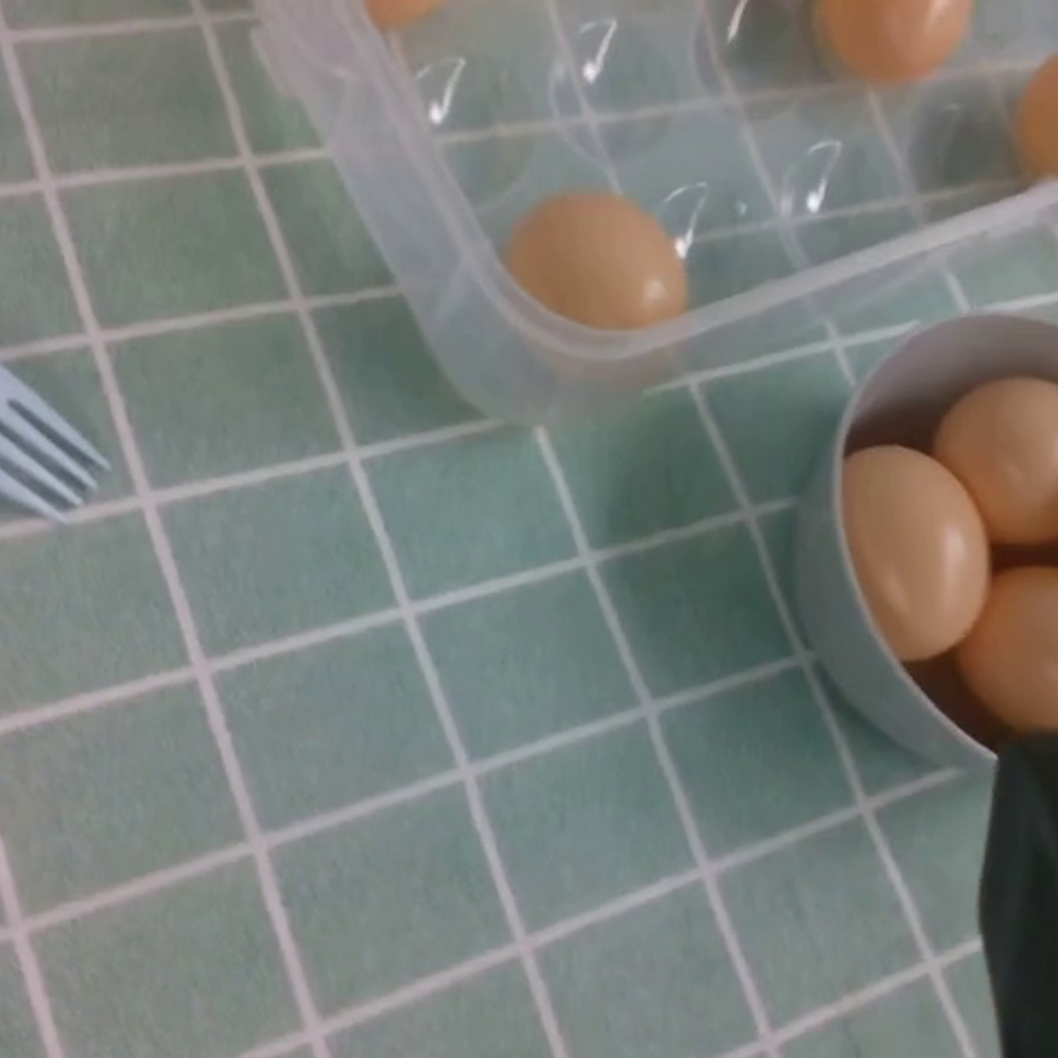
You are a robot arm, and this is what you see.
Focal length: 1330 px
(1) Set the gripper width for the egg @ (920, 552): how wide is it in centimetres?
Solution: 3.3 centimetres
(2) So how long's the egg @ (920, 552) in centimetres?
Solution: 5.0 centimetres
